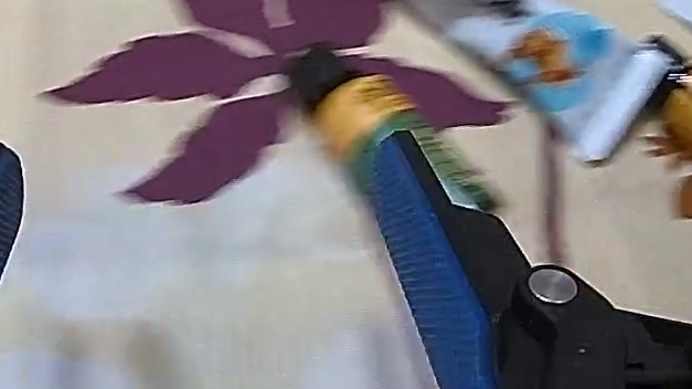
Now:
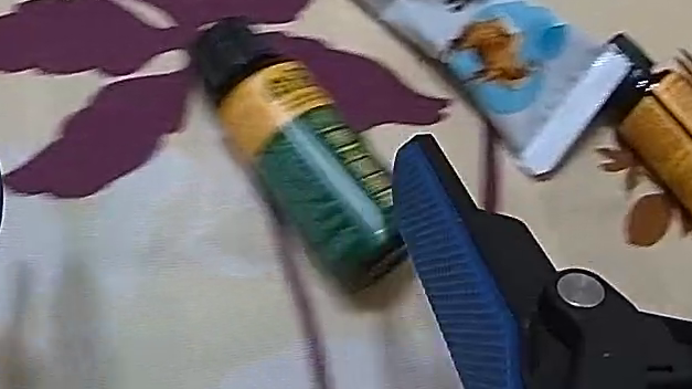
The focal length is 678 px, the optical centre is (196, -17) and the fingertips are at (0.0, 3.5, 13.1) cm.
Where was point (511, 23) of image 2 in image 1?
[560, 31]
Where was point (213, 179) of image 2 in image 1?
[314, 180]
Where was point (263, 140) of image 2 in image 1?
[357, 142]
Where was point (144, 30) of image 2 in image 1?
[241, 59]
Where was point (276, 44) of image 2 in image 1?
[358, 64]
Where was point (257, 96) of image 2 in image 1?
[348, 105]
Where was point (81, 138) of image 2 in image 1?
[196, 153]
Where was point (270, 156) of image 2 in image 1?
[364, 155]
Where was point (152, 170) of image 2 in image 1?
[260, 176]
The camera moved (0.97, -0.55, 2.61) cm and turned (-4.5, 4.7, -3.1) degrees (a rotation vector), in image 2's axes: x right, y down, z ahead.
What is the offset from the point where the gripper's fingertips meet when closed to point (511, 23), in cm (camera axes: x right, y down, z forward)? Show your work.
Same point in image 1: (560, 31)
Lens distortion: too large to triangulate
Depth by eye ≈ 16.2 cm
Right of the camera ≈ 8.2 cm
Down from the camera ≈ 1.0 cm
Offset = (right, down, depth) - fingertips = (8.2, 1.0, 16.2) - (0.0, 3.5, 13.1) = (8.2, -2.5, 3.1) cm
Would the fingertips close on that exact spot? no
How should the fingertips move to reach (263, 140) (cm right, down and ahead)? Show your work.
Same point in image 1: (357, 142)
Lens distortion: small
Corrected for the turn = (357, 142) rotated by (4.5, -4.7, 3.1) degrees = (290, 91)
Parallax in y = 91 - 140 = -49 px
Pixels from centre = 91 - (-17) = 108 px
Depth = (focal length * move down - pixels from centre * move ahead) / parallax = (678 * (-0.55) - 108 * 2.61) / (-49) = (-372.9 - 281.88) / (-49) = -654.78 / (-49) = 13.4 cm
Right of the camera = (x - centre x) * depth / focal length = (263 - 196) * 13.4 / 678 = 1.3 cm
Down from the camera = (y - centre y) * depth / focal length = (140 - (-17)) * 13.4 / 678 = 3.1 cm
Offset = (right, down, depth) - fingertips = (1.3, 3.1, 13.4) - (0.0, 3.5, 13.1) = (1.3, -0.4, 0.3) cm
Would the fingertips close on that exact spot? yes
